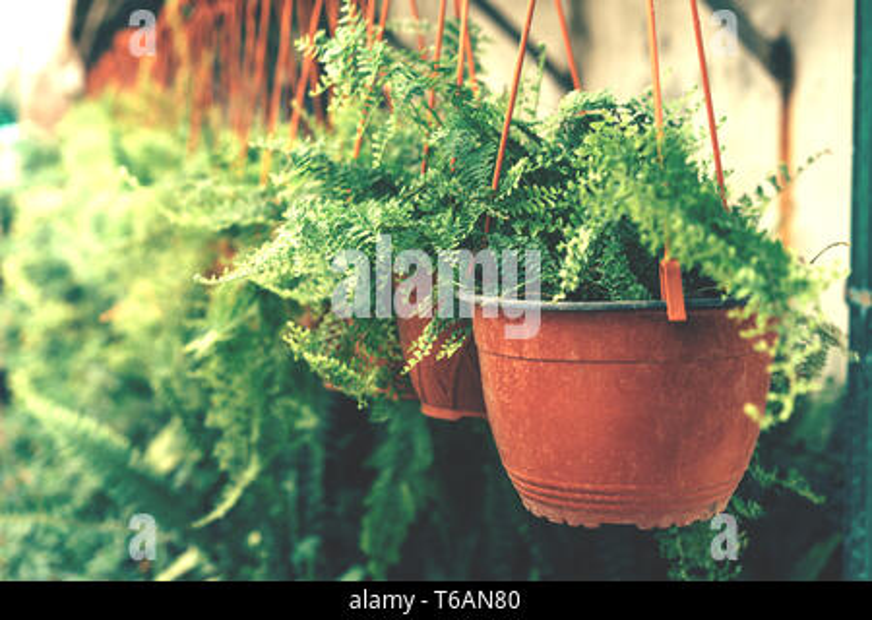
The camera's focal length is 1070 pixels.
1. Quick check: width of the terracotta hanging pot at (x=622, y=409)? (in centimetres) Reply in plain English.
The span of the terracotta hanging pot at (x=622, y=409) from edge to edge is 22.4 centimetres.
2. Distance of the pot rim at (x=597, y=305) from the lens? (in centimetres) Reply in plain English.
From the lens, the pot rim at (x=597, y=305) is about 84.4 centimetres away.
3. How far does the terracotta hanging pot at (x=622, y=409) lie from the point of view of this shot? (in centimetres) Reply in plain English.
Seen from the camera, the terracotta hanging pot at (x=622, y=409) lies at a depth of 86.3 centimetres.
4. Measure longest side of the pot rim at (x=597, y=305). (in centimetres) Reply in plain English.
At full length, the pot rim at (x=597, y=305) measures close to 22.6 centimetres.
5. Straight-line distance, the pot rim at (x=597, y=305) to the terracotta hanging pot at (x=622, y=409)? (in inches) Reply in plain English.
The estimated distance from the terracotta hanging pot at (x=622, y=409) to the pot rim at (x=597, y=305) is 3.5 inches.
